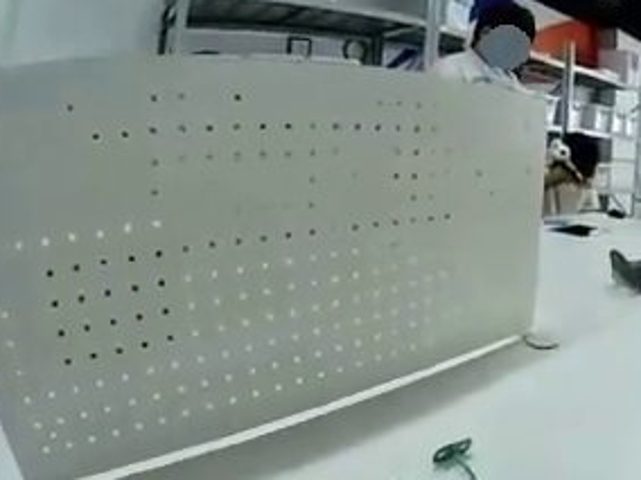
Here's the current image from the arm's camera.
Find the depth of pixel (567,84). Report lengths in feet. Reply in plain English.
The depth is 11 feet.
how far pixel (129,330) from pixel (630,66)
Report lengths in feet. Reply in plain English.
Close to 17 feet.
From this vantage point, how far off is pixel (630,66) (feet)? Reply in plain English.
About 13 feet from the camera.
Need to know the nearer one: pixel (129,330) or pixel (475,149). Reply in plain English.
pixel (129,330)
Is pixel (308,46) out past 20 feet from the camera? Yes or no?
no
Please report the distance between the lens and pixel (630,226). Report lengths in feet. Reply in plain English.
It's about 5 feet away.
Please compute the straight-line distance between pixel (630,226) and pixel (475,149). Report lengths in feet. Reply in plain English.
It's about 5 feet.
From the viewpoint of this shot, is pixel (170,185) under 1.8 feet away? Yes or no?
yes
